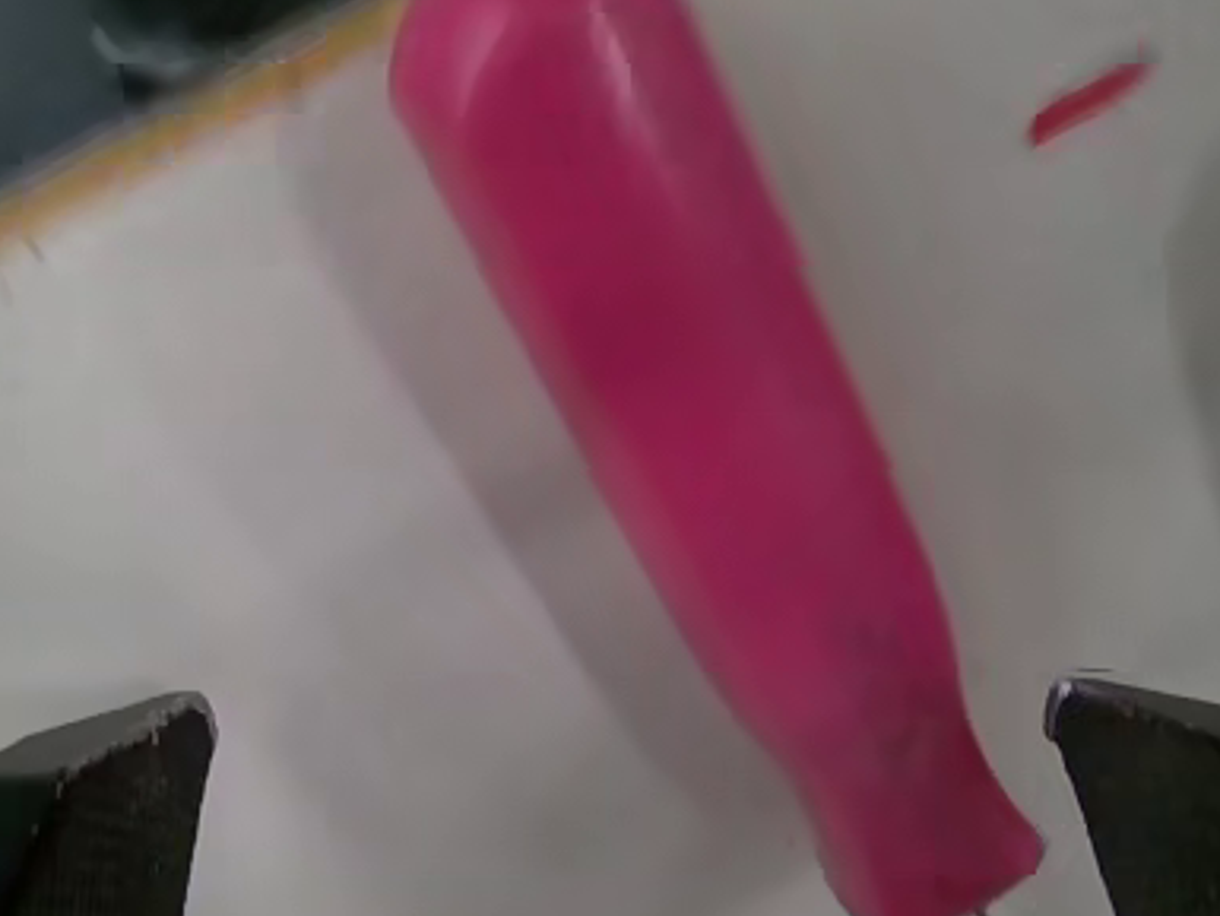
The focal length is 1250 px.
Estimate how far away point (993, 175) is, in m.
0.100
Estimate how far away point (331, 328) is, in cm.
9.8
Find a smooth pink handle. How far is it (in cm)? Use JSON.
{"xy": [562, 99], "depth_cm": 7.9}
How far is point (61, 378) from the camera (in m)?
0.097
